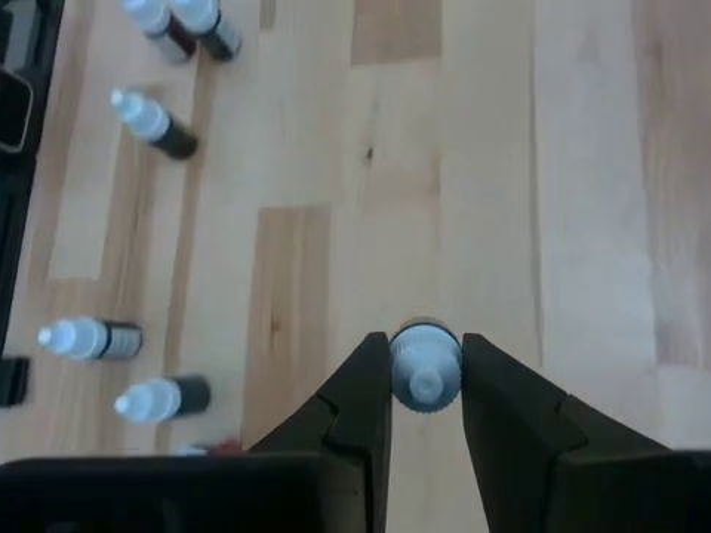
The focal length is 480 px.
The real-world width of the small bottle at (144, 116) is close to 0.018 metres.
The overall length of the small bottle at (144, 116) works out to 0.047 metres.
